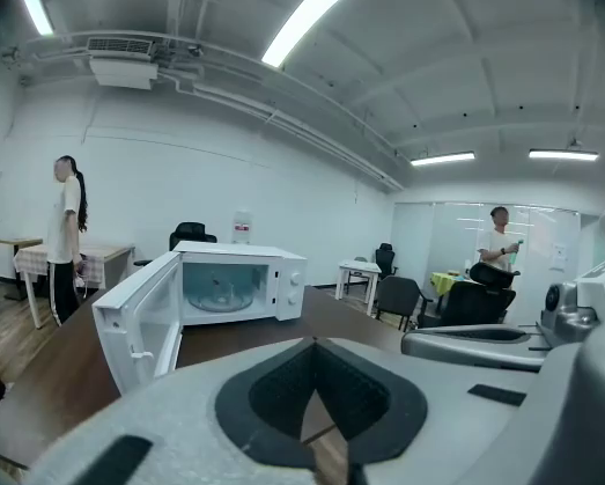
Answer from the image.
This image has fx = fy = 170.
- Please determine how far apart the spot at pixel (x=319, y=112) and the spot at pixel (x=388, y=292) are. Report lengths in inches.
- Estimated: 127.2in.
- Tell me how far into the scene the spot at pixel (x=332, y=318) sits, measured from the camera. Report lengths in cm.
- The spot at pixel (x=332, y=318) sits about 70.9cm away.
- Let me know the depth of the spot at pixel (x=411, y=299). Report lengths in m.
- The depth is 1.503m.
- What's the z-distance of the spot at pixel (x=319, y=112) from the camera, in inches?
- The depth is 112.4in.
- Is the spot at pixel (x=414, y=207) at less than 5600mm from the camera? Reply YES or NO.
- YES
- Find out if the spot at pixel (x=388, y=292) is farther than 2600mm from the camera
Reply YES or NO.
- NO
